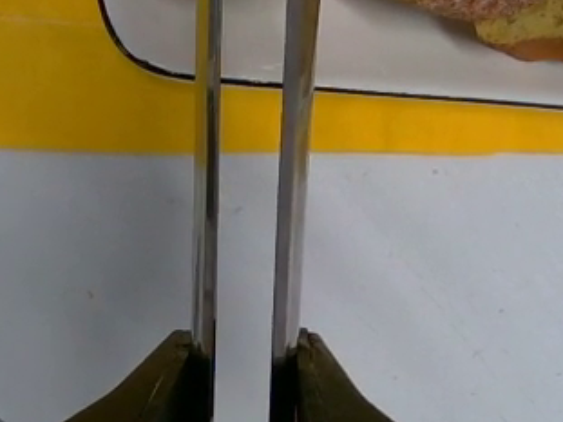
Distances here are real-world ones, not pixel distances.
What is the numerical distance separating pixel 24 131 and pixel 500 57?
157mm

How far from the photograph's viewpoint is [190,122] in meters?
0.246

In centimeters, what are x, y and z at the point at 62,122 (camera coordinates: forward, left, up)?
(24.4, 7.5, 3.0)

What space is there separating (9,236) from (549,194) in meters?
0.199

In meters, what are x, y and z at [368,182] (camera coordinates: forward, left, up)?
(0.257, -0.031, 0.010)

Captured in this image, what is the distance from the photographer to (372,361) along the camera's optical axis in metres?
0.283

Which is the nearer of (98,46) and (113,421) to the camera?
(113,421)

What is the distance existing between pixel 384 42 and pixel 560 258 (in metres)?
0.115

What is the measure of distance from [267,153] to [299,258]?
0.137 ft

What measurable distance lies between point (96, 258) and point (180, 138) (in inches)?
2.21

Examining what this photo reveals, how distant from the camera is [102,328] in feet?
0.895

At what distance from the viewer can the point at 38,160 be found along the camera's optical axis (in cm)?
24.9

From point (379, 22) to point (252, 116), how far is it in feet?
0.178

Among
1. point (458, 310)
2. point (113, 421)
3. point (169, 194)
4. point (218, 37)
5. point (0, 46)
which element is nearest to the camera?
point (113, 421)

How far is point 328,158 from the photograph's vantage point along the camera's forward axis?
0.253 metres

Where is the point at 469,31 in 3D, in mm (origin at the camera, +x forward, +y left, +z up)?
(215, -56, 53)

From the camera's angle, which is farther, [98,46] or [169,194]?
[169,194]

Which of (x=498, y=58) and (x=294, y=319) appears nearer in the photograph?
(x=498, y=58)

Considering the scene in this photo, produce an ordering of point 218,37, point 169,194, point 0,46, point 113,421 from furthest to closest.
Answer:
point 169,194 → point 0,46 → point 218,37 → point 113,421

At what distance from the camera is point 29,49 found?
9.24 inches

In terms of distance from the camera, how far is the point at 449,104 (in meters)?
0.247

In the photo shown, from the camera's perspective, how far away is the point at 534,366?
0.288 meters

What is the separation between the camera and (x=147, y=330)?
0.274 metres
